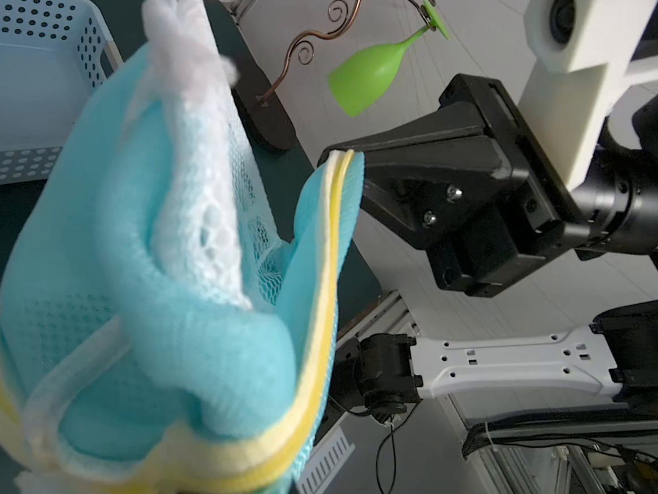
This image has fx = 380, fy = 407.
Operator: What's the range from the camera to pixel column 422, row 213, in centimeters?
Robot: The camera is 21 cm from pixel column 422, row 213.
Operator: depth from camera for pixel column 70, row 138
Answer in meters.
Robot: Its depth is about 0.10 m.
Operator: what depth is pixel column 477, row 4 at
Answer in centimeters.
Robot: I'd say 68 cm.
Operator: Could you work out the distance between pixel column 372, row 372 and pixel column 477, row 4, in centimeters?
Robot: It's about 57 cm.
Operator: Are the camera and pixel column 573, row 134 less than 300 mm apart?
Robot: Yes.
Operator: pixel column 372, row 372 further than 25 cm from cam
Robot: Yes.
